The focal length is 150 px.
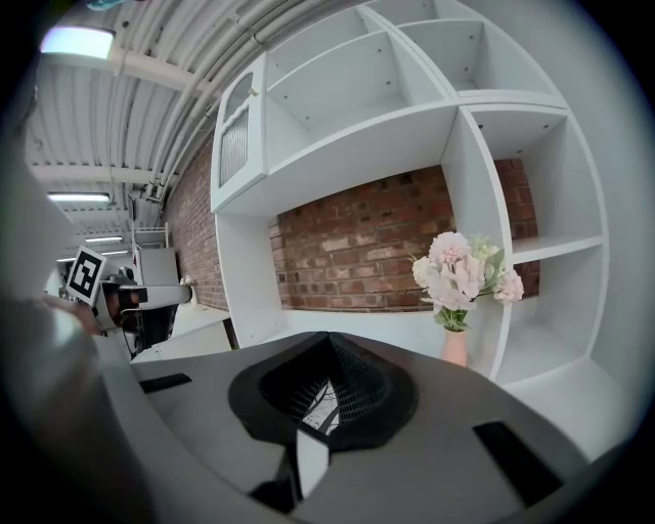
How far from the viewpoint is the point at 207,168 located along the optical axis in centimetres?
115.5

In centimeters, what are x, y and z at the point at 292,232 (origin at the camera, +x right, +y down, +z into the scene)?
(-17.2, -12.1, 69.1)

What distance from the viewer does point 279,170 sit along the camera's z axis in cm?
31.3

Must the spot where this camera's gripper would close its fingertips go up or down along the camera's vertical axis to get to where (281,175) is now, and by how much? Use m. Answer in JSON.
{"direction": "up", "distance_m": 0.254}

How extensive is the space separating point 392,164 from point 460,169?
0.170m

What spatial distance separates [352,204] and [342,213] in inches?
2.03

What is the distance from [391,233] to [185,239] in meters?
2.279

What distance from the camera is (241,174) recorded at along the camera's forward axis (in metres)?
0.352

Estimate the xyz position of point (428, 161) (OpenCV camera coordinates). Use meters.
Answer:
(0.256, -0.256, 0.325)

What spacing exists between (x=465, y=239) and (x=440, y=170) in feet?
1.223

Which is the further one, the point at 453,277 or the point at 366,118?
the point at 366,118

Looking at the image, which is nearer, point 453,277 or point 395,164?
point 453,277

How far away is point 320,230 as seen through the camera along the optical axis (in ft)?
2.034

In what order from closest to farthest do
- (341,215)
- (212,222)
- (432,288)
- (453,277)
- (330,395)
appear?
(453,277), (432,288), (330,395), (341,215), (212,222)

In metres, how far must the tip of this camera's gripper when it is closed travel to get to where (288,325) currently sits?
0.624

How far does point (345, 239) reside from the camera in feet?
1.890

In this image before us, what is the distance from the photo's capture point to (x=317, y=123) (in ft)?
1.573

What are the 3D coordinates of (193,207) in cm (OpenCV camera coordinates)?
(-148.5, -57.0, 133.0)

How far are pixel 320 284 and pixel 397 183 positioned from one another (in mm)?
480

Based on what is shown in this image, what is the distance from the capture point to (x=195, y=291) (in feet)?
4.847

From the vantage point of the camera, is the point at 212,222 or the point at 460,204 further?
the point at 212,222

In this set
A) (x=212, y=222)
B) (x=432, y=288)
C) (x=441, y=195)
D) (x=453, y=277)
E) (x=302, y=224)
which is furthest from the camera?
(x=212, y=222)

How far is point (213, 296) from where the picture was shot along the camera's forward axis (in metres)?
1.197

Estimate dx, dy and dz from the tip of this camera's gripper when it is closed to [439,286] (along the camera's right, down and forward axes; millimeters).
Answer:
(133, -22, 49)

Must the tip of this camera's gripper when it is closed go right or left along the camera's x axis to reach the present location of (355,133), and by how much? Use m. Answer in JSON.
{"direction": "right", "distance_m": 0.053}

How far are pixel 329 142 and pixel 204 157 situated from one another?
1878 mm

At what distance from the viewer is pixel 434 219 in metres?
0.426
